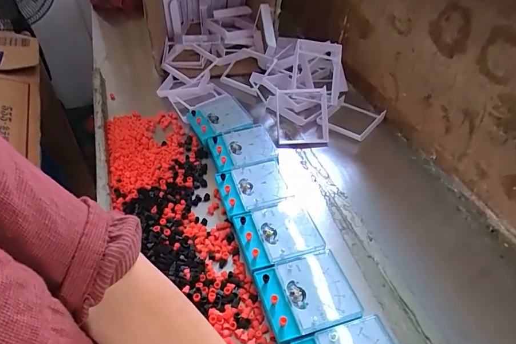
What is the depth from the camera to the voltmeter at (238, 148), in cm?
67.3
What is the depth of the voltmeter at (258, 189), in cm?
59.6
